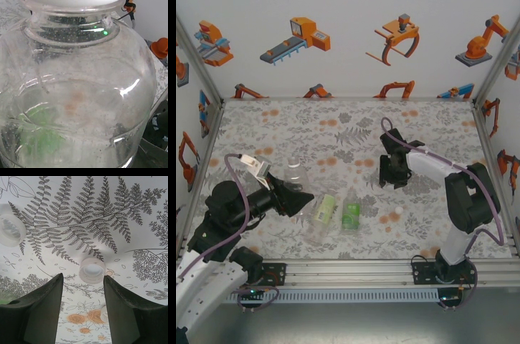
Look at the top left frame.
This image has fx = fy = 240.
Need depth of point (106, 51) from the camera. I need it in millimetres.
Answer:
77 millimetres.
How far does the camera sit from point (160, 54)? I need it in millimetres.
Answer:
870 millimetres.
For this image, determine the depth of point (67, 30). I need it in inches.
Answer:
2.8 inches.
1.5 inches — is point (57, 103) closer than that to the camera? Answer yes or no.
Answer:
No.
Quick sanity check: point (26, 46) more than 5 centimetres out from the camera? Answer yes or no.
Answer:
Yes.
